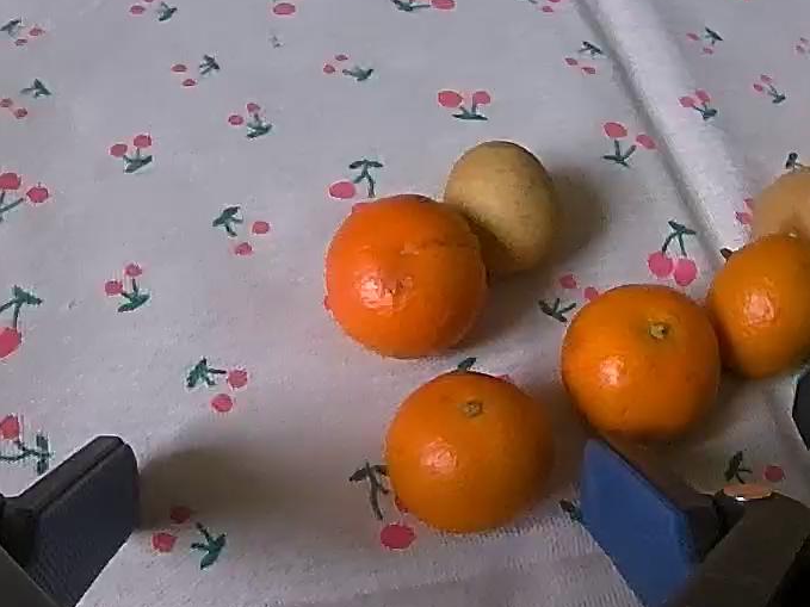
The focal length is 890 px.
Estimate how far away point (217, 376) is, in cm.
18.0
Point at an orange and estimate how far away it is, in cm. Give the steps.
Pixel: (405, 268)
Edge pixels: (398, 195), (412, 357)
Span in pixels = √((412 - 398)² + (357 - 195)²) = 163 px
Physical span ≈ 3.2 cm
Depth = focal length · physical span / span in pixels = 890 · 3.2 / 163 = 17.5 cm
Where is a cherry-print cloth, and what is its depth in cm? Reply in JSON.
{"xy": [86, 80], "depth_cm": 23.1}
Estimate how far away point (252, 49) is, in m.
0.24
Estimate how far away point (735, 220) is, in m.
0.21
